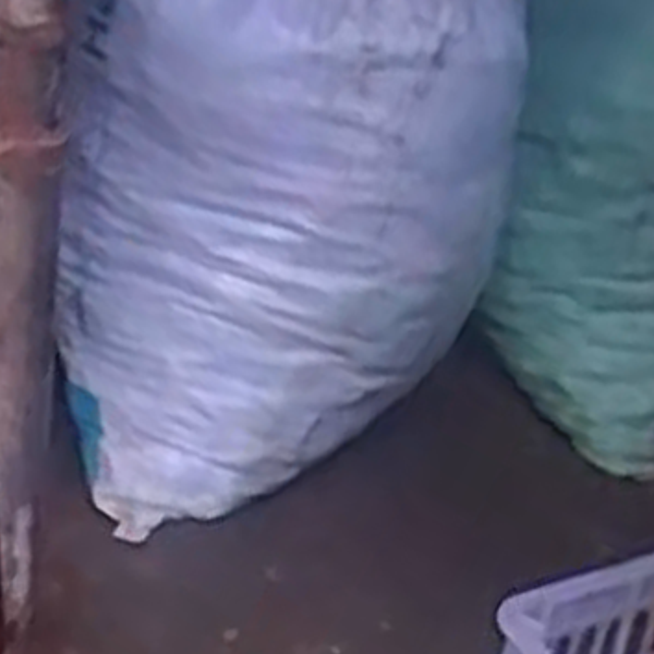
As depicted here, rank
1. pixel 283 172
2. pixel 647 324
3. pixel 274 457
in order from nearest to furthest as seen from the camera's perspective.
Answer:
1. pixel 283 172
2. pixel 274 457
3. pixel 647 324

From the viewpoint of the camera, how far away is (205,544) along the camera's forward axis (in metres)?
1.176

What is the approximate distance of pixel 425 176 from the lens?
1.111 m

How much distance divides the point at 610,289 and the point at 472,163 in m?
0.245

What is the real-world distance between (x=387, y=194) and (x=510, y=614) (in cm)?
41.8

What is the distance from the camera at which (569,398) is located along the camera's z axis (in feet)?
4.454

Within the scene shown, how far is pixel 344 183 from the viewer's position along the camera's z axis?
1.078 m

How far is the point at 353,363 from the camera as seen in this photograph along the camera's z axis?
1190 mm

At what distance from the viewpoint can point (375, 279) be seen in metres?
1.143

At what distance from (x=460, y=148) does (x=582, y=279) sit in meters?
0.256

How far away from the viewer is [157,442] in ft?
3.809

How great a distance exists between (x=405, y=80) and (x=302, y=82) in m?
0.075

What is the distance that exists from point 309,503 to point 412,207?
274 mm

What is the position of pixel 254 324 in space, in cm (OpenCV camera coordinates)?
(-5.6, -0.2, 112.5)

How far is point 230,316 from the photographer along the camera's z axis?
112.6 cm

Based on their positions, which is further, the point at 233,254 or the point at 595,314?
the point at 595,314

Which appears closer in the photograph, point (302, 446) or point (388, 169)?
point (388, 169)

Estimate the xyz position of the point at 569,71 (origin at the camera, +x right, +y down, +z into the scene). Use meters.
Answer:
(0.198, -0.209, 1.202)

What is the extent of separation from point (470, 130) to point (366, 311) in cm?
16.2

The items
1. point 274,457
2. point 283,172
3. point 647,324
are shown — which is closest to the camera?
point 283,172

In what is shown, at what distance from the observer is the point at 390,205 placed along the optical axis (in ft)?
3.631

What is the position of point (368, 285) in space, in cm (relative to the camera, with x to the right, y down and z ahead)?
(3.2, -3.2, 114.0)

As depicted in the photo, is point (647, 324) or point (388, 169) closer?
point (388, 169)
